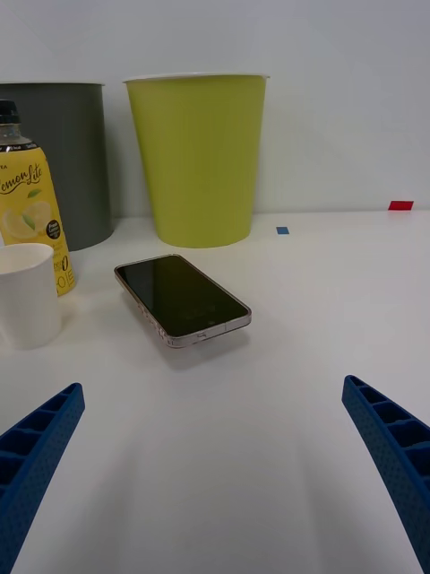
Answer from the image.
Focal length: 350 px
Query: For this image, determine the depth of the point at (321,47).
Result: 21.7 in.
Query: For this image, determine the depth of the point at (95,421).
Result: 9.8 in.
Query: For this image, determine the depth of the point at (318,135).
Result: 24.3 in.
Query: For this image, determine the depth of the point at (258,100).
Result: 18.3 in.
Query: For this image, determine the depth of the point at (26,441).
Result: 4.5 in.
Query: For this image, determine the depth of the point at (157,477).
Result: 8.3 in.
